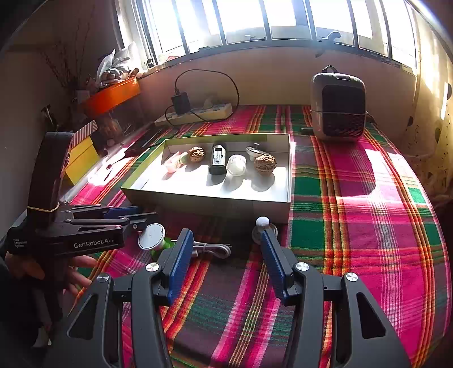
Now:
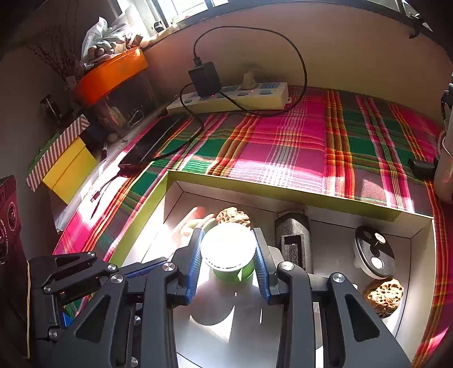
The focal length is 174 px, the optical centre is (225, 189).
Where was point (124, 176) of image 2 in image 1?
[129, 156]
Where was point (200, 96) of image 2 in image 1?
[177, 114]
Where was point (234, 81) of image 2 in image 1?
[199, 104]
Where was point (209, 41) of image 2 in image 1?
[184, 78]
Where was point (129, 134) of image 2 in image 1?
[124, 140]
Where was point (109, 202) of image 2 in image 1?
[119, 170]
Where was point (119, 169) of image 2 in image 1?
[125, 154]
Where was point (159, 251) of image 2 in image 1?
[158, 174]
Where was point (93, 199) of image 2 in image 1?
[107, 168]
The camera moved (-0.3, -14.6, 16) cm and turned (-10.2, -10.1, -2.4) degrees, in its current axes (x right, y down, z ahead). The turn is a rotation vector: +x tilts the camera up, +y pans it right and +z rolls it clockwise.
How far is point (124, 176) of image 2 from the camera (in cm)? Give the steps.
Match in image 1: (129, 156)
Lens distortion: too large to triangulate
Depth ≈ 26.3 cm
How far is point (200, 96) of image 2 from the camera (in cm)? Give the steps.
Match in image 1: (177, 114)
Lens distortion: too large to triangulate
Depth ≈ 32.1 cm
